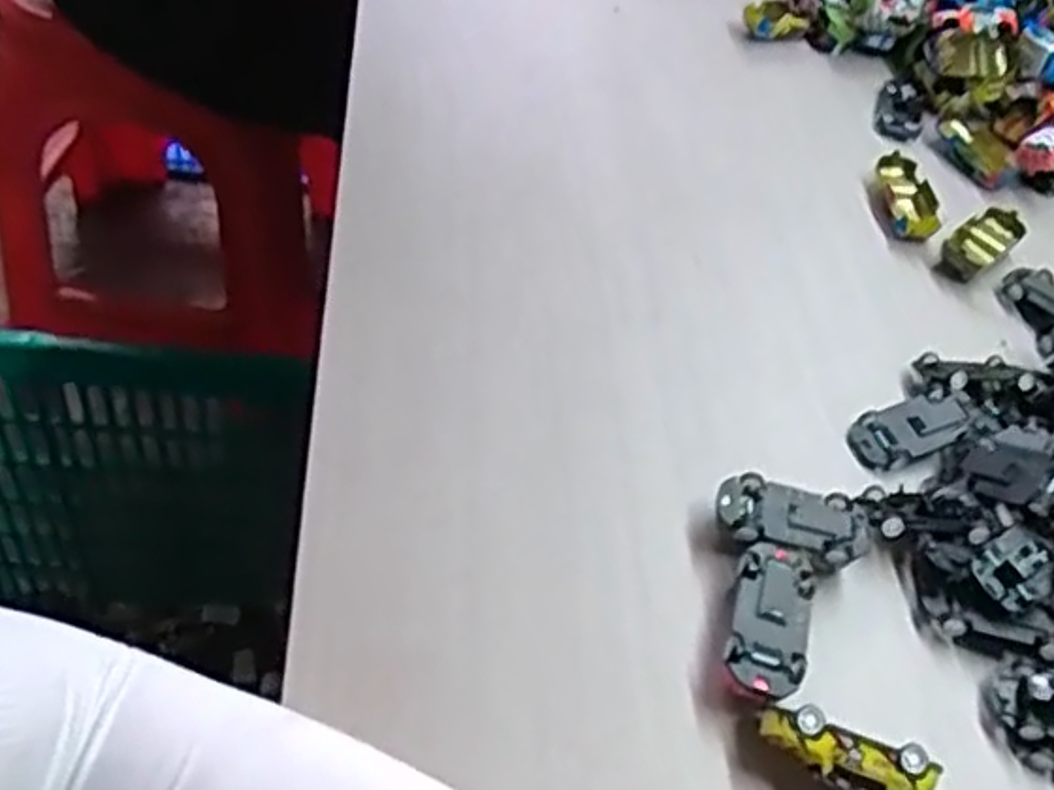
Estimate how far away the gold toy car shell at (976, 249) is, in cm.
62.5
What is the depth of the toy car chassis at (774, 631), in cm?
41.7
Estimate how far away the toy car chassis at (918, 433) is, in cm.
51.3
